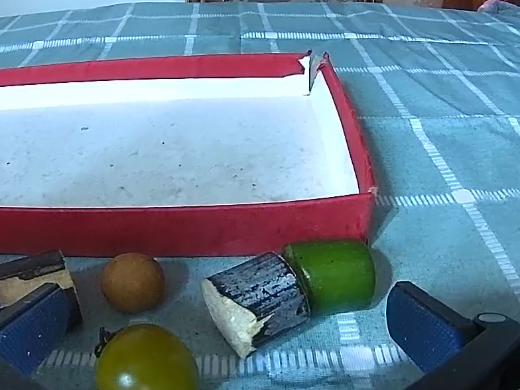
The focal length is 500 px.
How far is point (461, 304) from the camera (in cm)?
20.4
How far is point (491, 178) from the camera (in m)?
0.291
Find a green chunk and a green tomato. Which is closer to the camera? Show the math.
Green chunk: at (337, 273), depth ≈ 18.8 cm
Green tomato: at (146, 372), depth ≈ 15.1 cm
Compare the depths: 15.1 < 18.8
Answer: green tomato
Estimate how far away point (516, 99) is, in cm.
39.8
